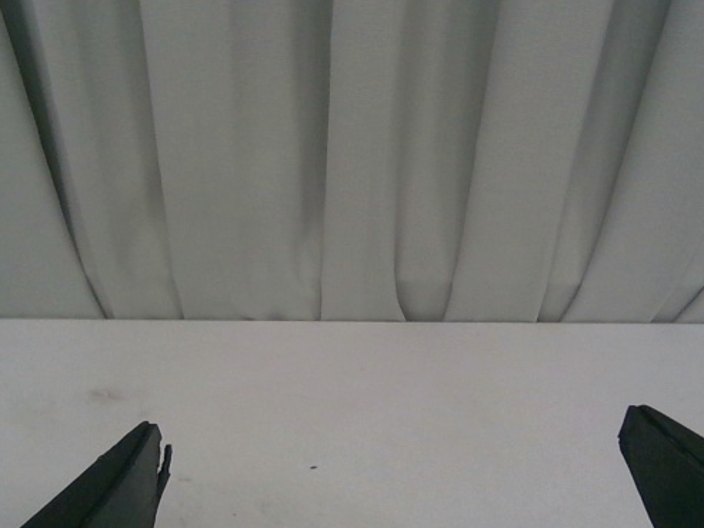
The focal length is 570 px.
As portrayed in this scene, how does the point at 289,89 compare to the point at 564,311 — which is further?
the point at 564,311

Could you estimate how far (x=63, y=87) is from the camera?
45.6 cm

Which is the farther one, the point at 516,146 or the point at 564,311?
the point at 564,311

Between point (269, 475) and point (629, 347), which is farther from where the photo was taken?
point (629, 347)

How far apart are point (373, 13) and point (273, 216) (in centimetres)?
19.3

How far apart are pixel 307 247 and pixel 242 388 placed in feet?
0.491

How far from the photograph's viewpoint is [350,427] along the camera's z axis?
1.551ft

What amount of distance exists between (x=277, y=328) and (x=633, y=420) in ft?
1.716

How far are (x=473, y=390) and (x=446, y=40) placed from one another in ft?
0.987

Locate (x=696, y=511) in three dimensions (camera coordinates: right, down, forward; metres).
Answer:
(0.048, 0.035, 0.080)

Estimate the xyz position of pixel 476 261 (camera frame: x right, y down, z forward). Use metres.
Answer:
(0.121, -0.002, 0.564)

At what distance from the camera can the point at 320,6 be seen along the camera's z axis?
45.0 centimetres

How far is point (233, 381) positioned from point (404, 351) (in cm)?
17.3

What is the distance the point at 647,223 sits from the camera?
0.537 metres

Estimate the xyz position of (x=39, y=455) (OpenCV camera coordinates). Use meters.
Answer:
(-0.252, 0.154, 0.434)

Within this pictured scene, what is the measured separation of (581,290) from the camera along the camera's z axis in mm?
594

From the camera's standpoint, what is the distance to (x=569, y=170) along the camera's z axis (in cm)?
49.8

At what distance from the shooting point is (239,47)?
1.470ft

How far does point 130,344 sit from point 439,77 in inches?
15.33

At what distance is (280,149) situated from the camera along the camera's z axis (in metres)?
0.496

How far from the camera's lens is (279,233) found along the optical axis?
542 millimetres
